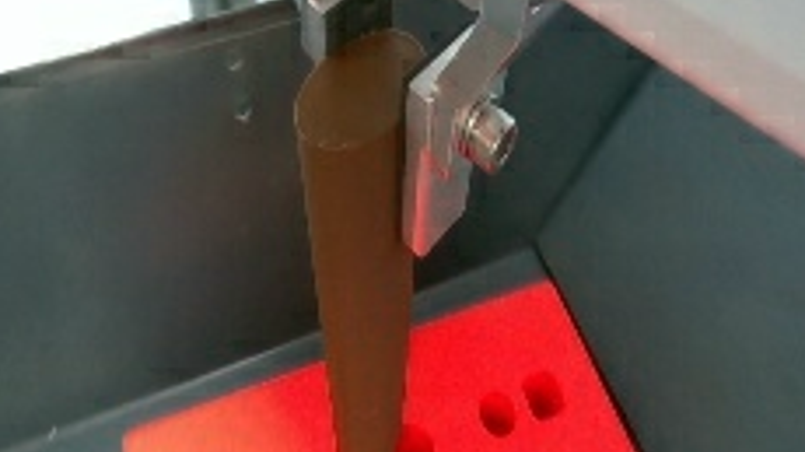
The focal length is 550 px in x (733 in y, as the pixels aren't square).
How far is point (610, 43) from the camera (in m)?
0.312
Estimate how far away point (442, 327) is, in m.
0.286
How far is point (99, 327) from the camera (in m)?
0.291
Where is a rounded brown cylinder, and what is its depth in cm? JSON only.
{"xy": [351, 110], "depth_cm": 12.7}
